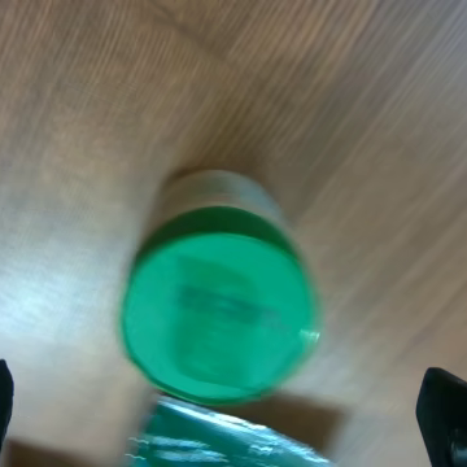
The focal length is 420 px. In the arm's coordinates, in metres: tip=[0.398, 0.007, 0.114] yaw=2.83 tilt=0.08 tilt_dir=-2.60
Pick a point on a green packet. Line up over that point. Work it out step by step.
Green packet: pixel (195, 436)
Where the gripper would land: (209, 300)
Gap right in the picture ≈ -0.007 m
Gap up in the picture ≈ -0.146 m
Picture right, in the arm's axes = (cos(yaw), sin(yaw)) = (cos(2.83), sin(2.83)) = (-0.952, 0.307)
Picture up, in the arm's axes = (-sin(yaw), cos(yaw)) = (-0.307, -0.952)
Move = gap right × picture right + gap up × picture up = -0.007 × (-0.952, 0.307) + (-0.146) × (-0.307, -0.952) = (0.051, 0.137) m
Goal = tip + move = (0.398, 0.007) + (0.051, 0.137) = (0.449, 0.144) m
Distance to move = √(0.051² + 0.137²) = 0.146 m
Lined up to begin with (within 0.02 m)? 0.146 ≥ 0.02, so no
